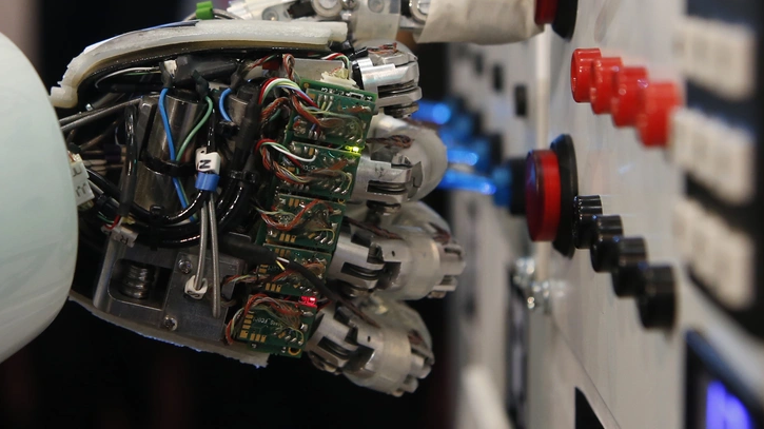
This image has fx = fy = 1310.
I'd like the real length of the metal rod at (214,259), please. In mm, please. 42
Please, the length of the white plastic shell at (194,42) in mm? 97
